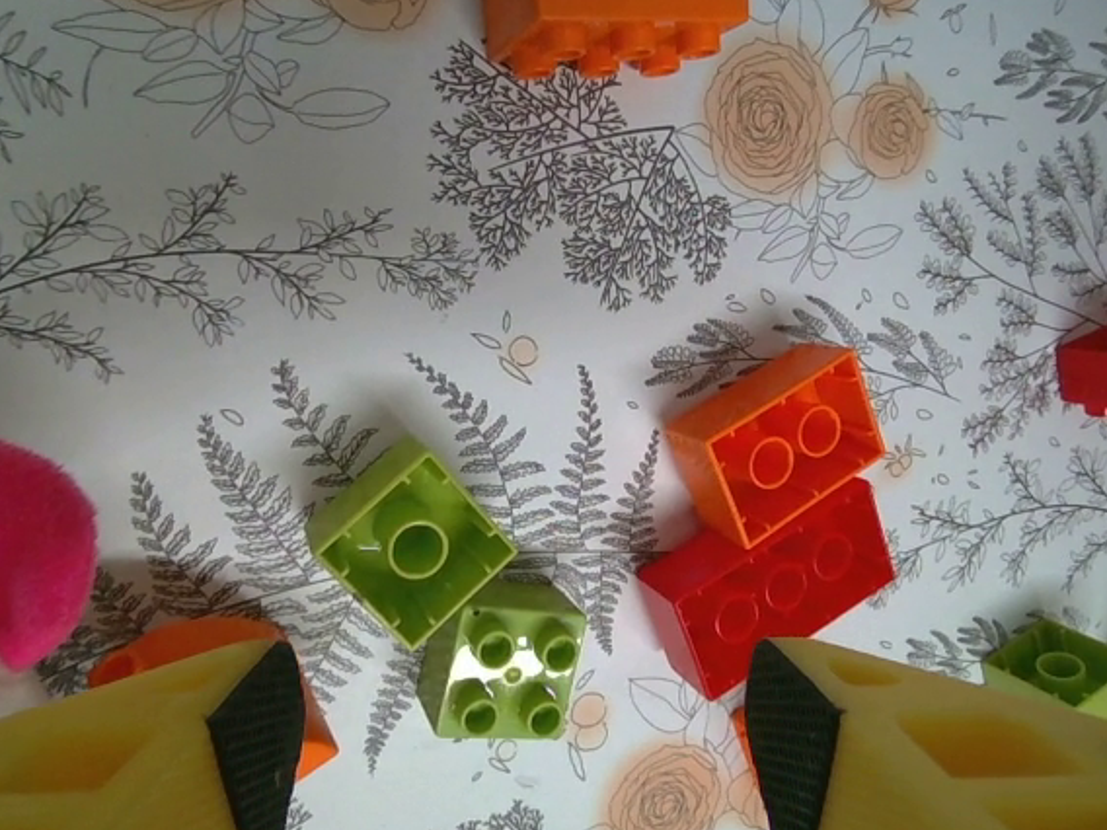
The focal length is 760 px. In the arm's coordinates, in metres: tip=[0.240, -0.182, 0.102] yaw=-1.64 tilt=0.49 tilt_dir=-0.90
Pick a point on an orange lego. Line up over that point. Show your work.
Orange lego: pixel (786, 445)
Going straight down, the gripper lands at: (398, 524)
Error right in the image ≈ 0.097 m
Error up in the image ≈ 0.009 m
Image right, in the arm's axes = (cos(yaw), sin(yaw)) = (cos(-1.64), sin(-1.64)) = (-0.069, -0.998)
Image up, in the arm's axes = (-sin(yaw), cos(yaw)) = (0.998, -0.069)
Move = error right × image right + error up × image up = 0.097 × (-0.069, -0.998) + 0.009 × (0.998, -0.069) = (0.002, -0.097) m
New position = tip + move = (0.240, -0.182) + (0.002, -0.097) = (0.242, -0.279) m
Length of the move = √(0.002² + (-0.097)²) = 0.097 m
Lined up to begin with (within 0.02 m)? 0.097 ≥ 0.02, so no
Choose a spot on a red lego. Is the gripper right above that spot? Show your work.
Red lego: pixel (766, 585)
Going straight down, the gripper lands at: (398, 524)
Error right in the image ≈ 0.094 m
Error up in the image ≈ -0.029 m
Image right, in the arm's axes = (cos(yaw), sin(yaw)) = (cos(-1.64), sin(-1.64)) = (-0.069, -0.998)
Image up, in the arm's axes = (-sin(yaw), cos(yaw)) = (0.998, -0.069)
Move = error right × image right + error up × image up = 0.094 × (-0.069, -0.998) + (-0.029) × (0.998, -0.069) = (-0.035, -0.092) m
New position = tip + move = (0.240, -0.182) + (-0.035, -0.092) = (0.205, -0.274) m
Length of the move = √((-0.035)² + (-0.092)²) = 0.098 m
Lined up (within 0.02 m)? 0.098 ≥ 0.02, so no
